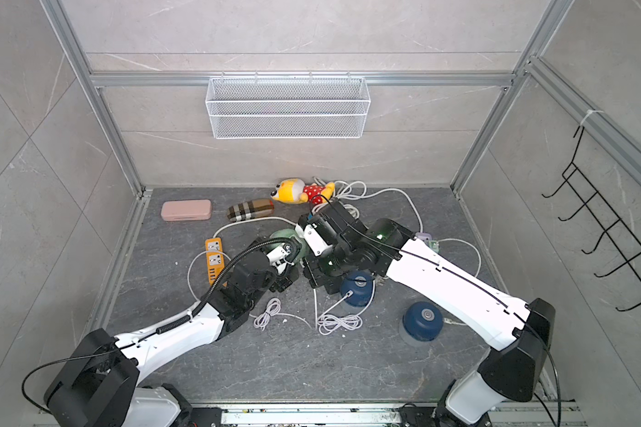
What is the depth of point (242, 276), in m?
0.616
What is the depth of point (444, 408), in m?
0.652
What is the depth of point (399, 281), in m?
0.518
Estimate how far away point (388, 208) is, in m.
1.180
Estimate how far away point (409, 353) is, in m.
0.858
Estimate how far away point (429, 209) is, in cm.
117.4
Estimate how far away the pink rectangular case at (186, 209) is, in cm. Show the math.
Endpoints: (161, 209), (210, 209)
Real size ≈ 17.0 cm
Apparent size = 210 - 161 = 49 px
Focal length ≈ 330 px
Distance = focal length * real size / apparent size = 330 * 17.0 / 49 = 114.5 cm
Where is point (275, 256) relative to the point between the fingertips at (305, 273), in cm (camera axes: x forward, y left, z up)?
-3.0, 6.7, 4.3
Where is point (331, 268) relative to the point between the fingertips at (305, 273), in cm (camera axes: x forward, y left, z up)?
-12.5, -4.1, 3.1
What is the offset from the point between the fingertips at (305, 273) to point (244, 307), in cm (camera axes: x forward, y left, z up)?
-11.7, 12.4, -4.5
